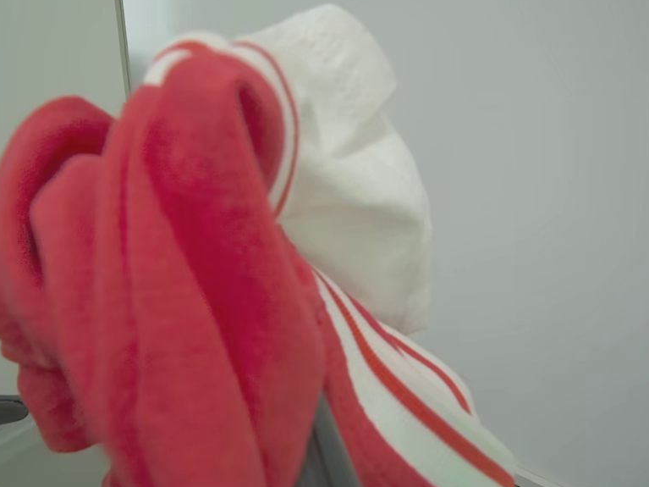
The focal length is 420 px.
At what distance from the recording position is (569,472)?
639 millimetres

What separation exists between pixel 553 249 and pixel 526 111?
18.0 centimetres

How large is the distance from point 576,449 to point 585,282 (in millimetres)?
258

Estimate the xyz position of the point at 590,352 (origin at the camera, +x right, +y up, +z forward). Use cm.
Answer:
(35.1, -14.6, 58.8)

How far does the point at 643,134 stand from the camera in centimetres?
50.4

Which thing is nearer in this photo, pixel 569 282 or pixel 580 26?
pixel 580 26

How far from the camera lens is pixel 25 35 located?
605 millimetres

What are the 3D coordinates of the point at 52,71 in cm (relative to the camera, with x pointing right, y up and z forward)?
(-45.1, 29.0, 64.4)

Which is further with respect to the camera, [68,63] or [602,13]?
[68,63]

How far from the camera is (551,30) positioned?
53.1 cm

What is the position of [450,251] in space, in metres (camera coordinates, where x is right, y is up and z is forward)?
(0.189, -0.013, 0.669)

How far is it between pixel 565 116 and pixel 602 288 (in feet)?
0.712

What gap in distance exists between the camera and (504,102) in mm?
578

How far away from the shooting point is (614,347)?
569 millimetres

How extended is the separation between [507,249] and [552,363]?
0.175m

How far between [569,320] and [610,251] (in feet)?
0.345

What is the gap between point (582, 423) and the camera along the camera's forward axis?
0.614m

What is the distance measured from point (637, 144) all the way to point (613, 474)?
449 mm

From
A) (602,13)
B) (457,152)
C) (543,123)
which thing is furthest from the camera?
(457,152)

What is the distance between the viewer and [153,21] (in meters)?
0.918

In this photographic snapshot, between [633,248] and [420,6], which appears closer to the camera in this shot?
[633,248]

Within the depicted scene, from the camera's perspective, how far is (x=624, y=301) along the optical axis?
551 mm

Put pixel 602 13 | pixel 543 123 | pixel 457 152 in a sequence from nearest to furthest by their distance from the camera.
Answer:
pixel 602 13
pixel 543 123
pixel 457 152
